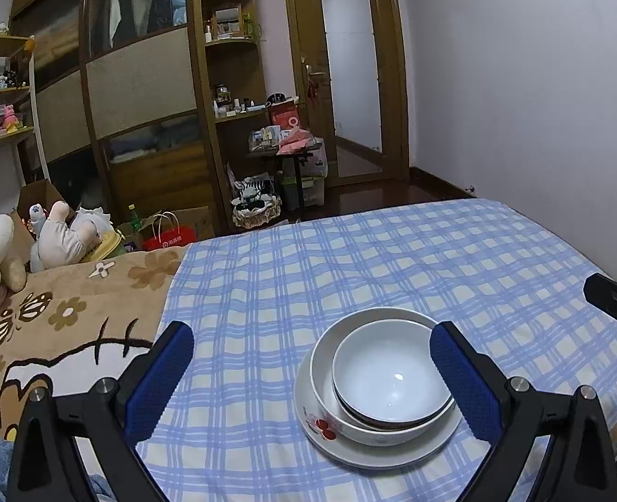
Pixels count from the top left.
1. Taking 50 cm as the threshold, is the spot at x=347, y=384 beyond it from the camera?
No.
